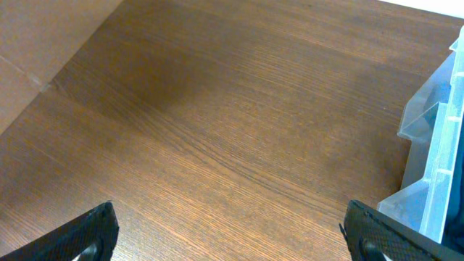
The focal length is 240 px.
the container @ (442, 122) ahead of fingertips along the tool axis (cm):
12
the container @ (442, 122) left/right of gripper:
right
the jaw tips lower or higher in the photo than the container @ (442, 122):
lower
